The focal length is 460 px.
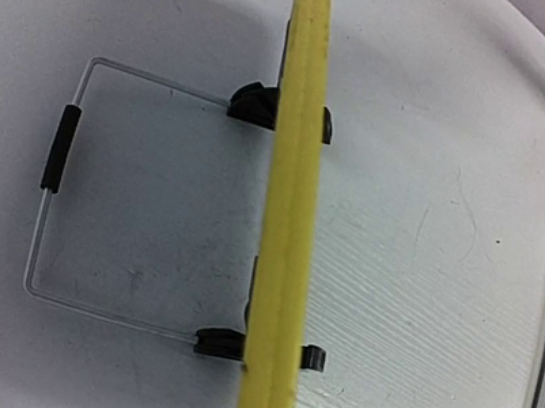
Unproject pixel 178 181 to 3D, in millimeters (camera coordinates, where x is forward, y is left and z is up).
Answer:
(277, 57, 14)

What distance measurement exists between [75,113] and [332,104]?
0.624 ft

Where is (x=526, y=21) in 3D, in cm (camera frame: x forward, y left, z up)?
(58.7, -38.1, 27.6)

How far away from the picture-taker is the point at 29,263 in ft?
0.735

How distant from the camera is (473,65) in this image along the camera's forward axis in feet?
1.515

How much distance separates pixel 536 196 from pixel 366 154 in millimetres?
214

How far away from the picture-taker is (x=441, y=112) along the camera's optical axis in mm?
403

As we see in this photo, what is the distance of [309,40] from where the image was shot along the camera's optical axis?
0.071 metres

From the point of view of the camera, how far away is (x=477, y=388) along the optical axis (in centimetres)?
30.7

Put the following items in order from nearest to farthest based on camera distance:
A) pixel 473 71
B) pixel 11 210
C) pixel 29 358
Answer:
pixel 29 358
pixel 11 210
pixel 473 71

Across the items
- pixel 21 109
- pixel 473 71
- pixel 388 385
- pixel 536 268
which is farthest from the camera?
pixel 473 71

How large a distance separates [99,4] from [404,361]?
332 mm

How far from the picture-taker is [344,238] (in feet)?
1.011

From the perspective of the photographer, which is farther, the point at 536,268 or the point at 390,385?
the point at 536,268

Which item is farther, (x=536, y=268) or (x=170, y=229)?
(x=536, y=268)

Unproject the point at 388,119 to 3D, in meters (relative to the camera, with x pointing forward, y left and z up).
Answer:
(0.369, -0.095, 0.070)

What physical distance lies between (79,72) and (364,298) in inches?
9.44

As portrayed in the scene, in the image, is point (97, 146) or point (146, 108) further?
point (146, 108)

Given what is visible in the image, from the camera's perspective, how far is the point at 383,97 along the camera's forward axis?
378 millimetres

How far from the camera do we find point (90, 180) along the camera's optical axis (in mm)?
255

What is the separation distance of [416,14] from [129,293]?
40.5cm

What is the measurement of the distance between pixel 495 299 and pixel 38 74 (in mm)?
380

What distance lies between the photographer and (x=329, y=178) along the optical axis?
322 mm
